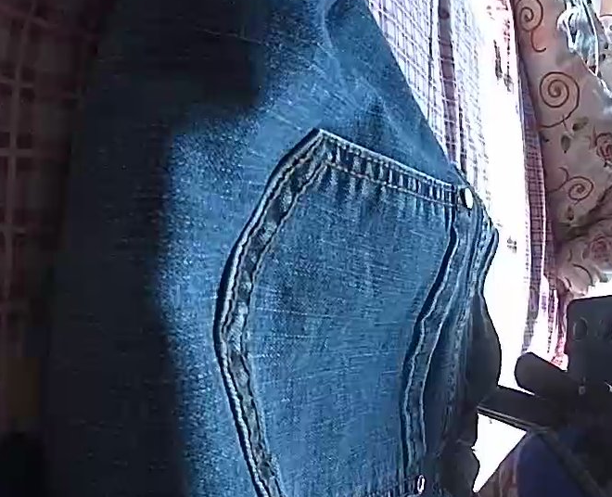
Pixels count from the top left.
Prompt: what is distance between pixel (68, 87) and pixel (390, 175)
(Unit: centimetres) Answer in JSON.
Response: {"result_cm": 9.1}

Prompt: Work out how far the folded blue jeans at (262, 327) is from the camera's viewpoint. (Unit: centimetres) Answer in JSON.
Response: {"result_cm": 11.6}

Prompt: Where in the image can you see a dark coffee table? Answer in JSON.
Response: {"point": null}

